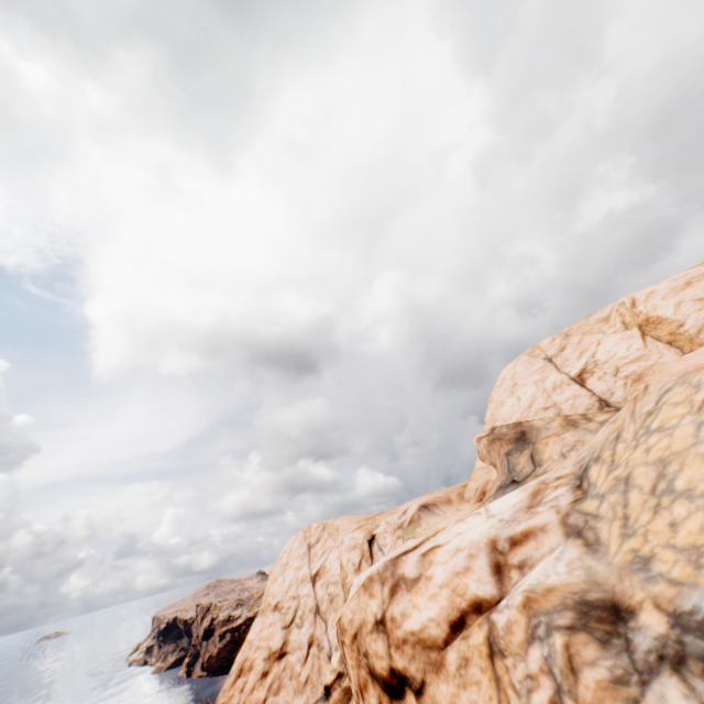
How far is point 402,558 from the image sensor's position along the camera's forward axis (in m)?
14.5

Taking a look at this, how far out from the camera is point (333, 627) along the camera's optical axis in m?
37.7

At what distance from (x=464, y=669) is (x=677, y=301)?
90.2 feet

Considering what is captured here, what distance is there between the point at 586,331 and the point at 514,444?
13537 mm

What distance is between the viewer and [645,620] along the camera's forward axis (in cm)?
802

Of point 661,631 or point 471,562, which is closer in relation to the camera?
point 661,631

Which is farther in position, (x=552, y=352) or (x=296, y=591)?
(x=296, y=591)

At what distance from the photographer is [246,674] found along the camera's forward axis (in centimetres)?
4219

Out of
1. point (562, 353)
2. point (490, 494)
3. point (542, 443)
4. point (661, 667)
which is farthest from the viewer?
point (562, 353)

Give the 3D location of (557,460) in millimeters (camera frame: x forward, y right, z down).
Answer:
(24906, 14516, 7666)

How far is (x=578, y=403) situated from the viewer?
3064cm

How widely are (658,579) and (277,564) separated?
170 feet

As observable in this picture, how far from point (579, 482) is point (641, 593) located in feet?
16.3

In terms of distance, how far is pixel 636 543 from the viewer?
30.6 ft

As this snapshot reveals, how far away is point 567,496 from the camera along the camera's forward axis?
1270cm

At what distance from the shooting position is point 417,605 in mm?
13289

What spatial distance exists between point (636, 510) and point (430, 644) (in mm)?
8234

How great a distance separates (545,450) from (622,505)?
693 inches

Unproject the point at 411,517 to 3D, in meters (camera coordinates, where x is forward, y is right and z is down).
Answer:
(32.94, 5.61, 15.49)

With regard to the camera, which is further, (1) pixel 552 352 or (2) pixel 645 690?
(1) pixel 552 352

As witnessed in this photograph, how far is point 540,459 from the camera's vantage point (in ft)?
87.3

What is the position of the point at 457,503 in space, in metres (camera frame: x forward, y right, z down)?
(33.69, 10.05, 14.48)

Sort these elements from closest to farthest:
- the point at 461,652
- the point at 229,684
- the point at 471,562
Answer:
1. the point at 461,652
2. the point at 471,562
3. the point at 229,684
